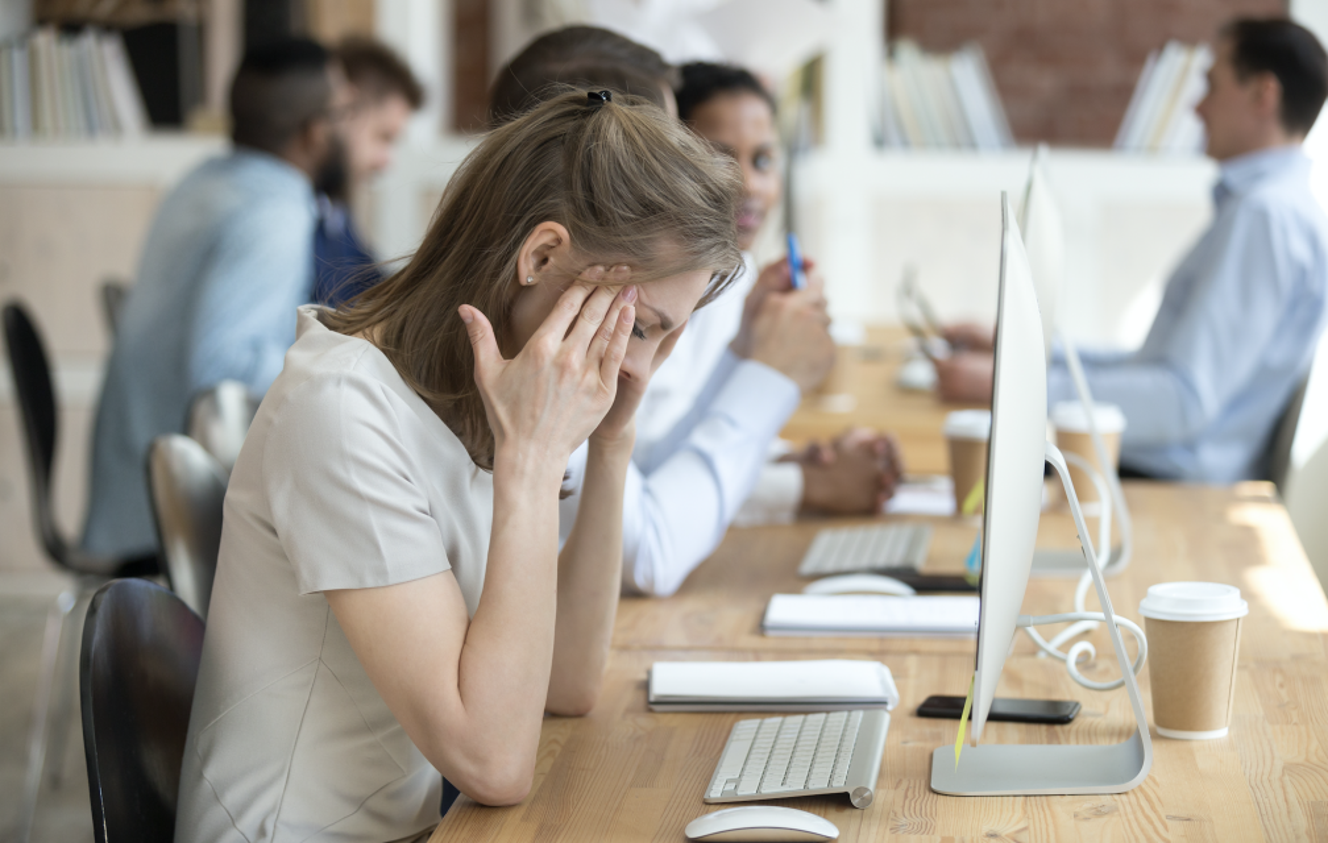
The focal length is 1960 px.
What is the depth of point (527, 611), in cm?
154.1
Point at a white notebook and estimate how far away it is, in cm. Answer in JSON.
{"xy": [772, 686], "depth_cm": 175.8}
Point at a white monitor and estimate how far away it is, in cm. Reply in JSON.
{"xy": [1016, 565], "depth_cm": 145.4}
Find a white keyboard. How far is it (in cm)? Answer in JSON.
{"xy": [802, 756], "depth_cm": 158.4}
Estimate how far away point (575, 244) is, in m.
1.60
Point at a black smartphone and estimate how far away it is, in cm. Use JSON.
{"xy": [1005, 709], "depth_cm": 171.0}
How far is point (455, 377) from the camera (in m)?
1.63
